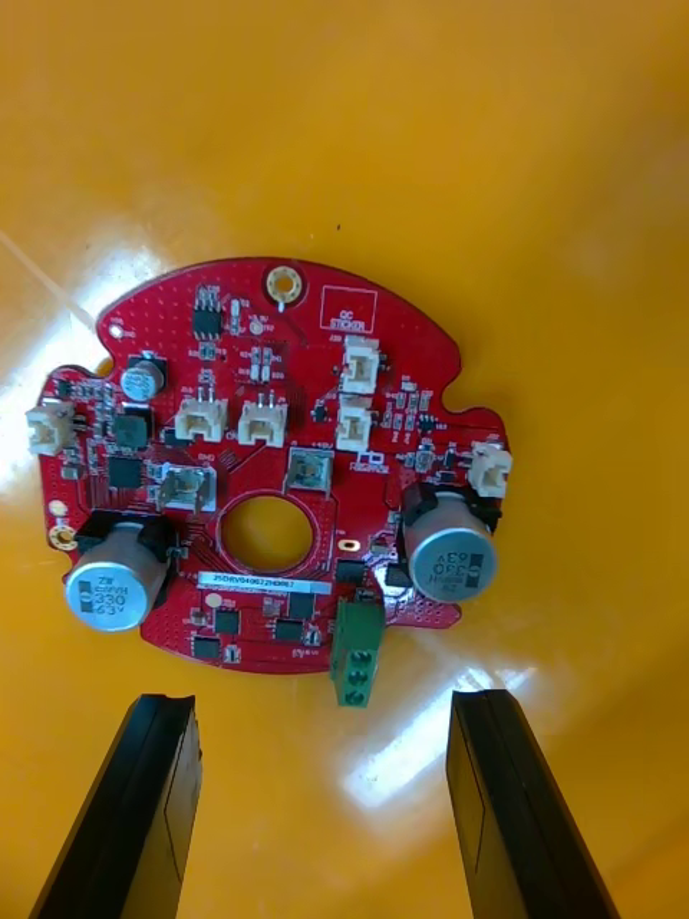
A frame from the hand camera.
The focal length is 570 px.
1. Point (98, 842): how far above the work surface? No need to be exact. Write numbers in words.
six centimetres
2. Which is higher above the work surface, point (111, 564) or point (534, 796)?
point (534, 796)
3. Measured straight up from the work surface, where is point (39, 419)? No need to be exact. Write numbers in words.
two centimetres
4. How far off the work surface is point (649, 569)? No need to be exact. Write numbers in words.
zero centimetres
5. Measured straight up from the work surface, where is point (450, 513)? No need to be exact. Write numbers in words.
two centimetres
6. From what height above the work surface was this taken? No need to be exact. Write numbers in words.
twelve centimetres
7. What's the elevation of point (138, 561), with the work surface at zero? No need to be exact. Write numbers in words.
two centimetres
